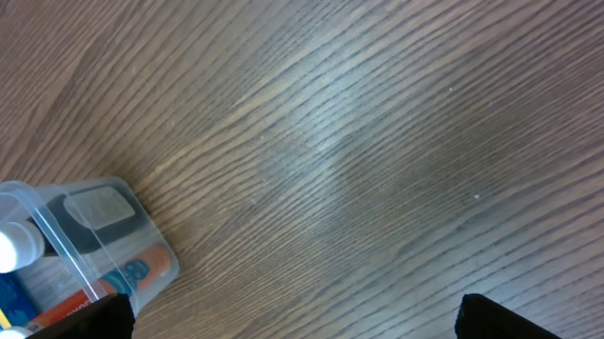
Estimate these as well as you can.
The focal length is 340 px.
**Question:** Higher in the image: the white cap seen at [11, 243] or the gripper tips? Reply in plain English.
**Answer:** The white cap seen at [11, 243] is higher in the image.

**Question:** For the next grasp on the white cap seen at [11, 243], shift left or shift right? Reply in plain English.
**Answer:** Pretty sure it's left.

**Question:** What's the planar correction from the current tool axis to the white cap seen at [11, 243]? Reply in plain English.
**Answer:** Shift 171 mm to the left and 46 mm down.

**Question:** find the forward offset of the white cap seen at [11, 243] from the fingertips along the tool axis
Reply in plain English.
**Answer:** 101 mm.

